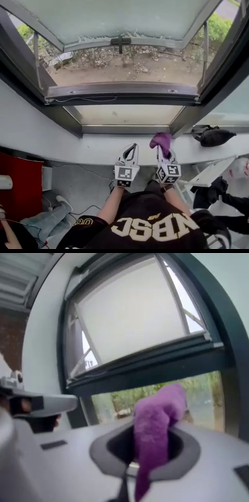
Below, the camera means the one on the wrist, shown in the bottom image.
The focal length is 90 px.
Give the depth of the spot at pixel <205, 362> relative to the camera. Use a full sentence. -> The z-distance from the camera to the spot at pixel <205, 362> is 20.1 centimeters.
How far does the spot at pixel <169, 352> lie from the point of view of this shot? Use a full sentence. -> In camera coordinates, the spot at pixel <169, 352> has a depth of 24.7 centimeters.
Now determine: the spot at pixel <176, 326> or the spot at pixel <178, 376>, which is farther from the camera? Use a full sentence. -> Between the spot at pixel <176, 326> and the spot at pixel <178, 376>, the greater distance from the camera belongs to the spot at pixel <176, 326>.
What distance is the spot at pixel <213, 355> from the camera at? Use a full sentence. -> The spot at pixel <213, 355> lies at roughly 18.2 centimeters from the camera.
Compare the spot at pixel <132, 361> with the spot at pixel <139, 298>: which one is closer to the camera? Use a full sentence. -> Of the spot at pixel <132, 361> and the spot at pixel <139, 298>, the camera is closer to the spot at pixel <132, 361>.
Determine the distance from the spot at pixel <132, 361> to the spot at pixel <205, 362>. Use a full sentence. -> The spot at pixel <132, 361> and the spot at pixel <205, 362> sit about 24.9 centimeters from each other.
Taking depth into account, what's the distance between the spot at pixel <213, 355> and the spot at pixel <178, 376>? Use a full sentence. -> Taking depth into account, the spot at pixel <213, 355> and the spot at pixel <178, 376> are 13.5 centimeters apart.
